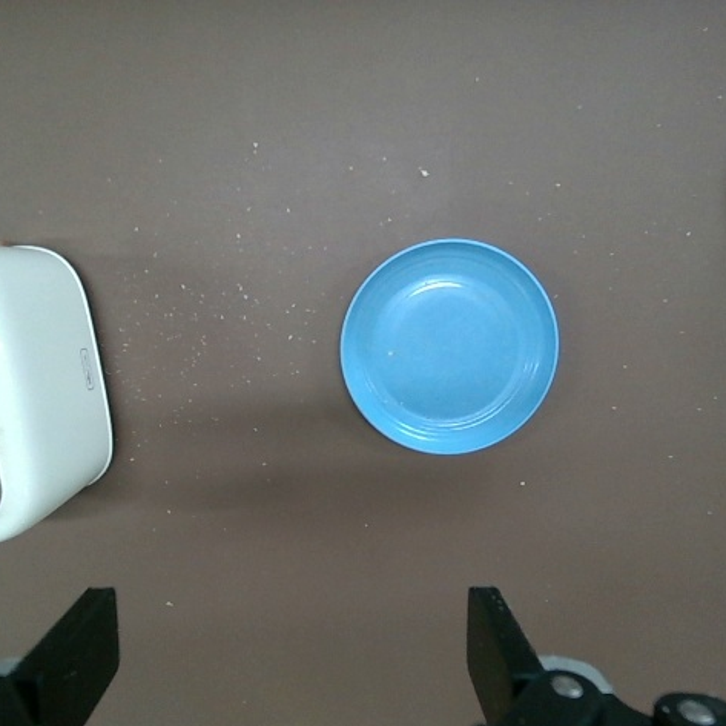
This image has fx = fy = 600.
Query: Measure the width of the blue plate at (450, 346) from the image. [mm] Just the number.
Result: 199
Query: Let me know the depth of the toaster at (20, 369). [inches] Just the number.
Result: 16.7
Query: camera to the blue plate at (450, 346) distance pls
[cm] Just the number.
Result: 55.8
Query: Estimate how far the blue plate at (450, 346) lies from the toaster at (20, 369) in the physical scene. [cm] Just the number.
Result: 36.1
